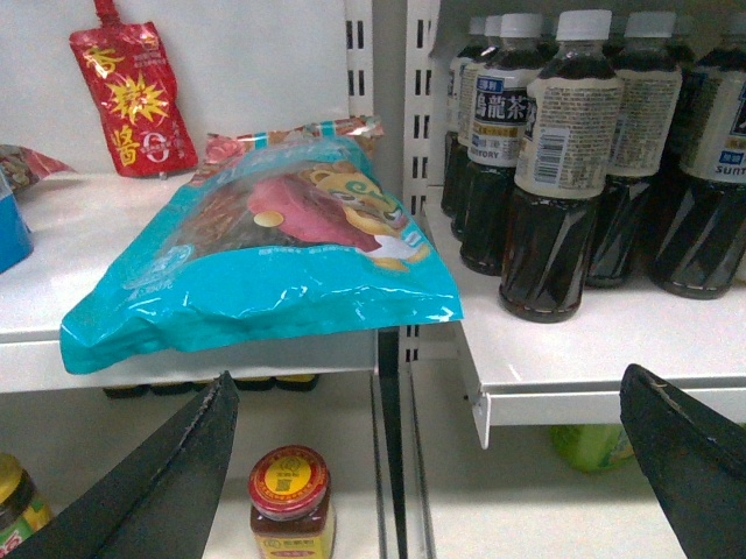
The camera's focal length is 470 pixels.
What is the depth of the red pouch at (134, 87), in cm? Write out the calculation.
Physical size ~ 9.1 cm
Opposite edges: (95, 102), (174, 73)
Apparent size = sqrt((174 - 95)**2 + (102 - 73)**2) = 84 px
Depth = focal length * physical size / apparent size = 470 * 9.1 / 84 = 50.9 cm
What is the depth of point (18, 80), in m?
0.503
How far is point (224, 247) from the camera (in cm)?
27.3
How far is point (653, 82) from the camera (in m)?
0.322
